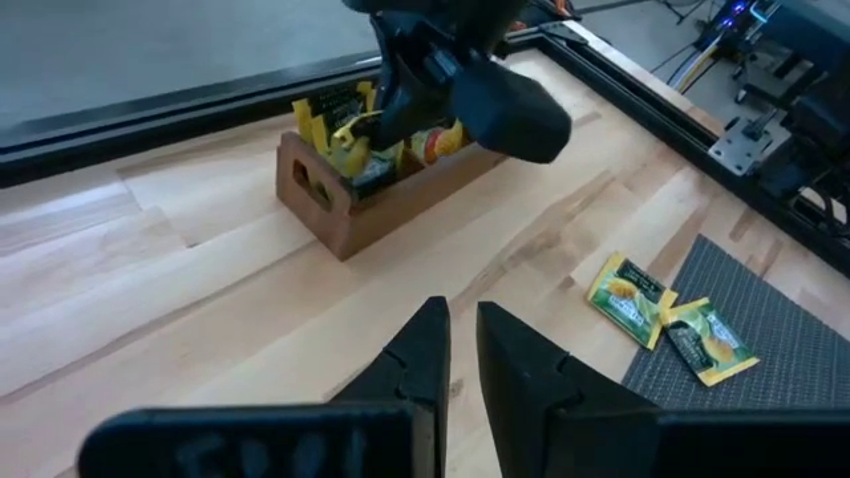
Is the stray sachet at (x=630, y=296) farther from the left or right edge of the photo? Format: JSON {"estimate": "left"}
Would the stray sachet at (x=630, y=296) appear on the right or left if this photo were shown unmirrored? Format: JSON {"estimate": "right"}
